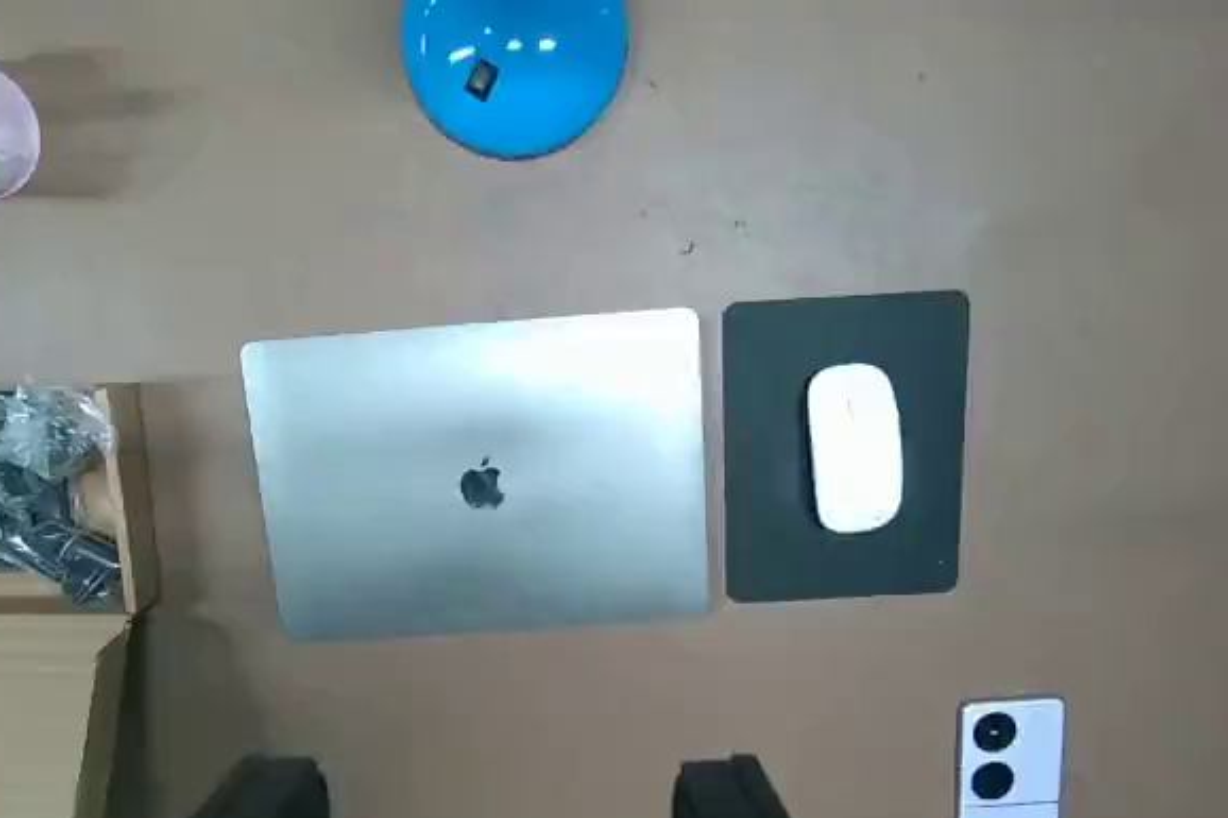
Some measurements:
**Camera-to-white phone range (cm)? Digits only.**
61.2

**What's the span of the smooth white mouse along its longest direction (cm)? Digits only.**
11.2

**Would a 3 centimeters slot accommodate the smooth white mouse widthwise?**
nope

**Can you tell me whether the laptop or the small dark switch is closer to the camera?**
small dark switch

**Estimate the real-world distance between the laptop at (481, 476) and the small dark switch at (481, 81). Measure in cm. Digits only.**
24.4

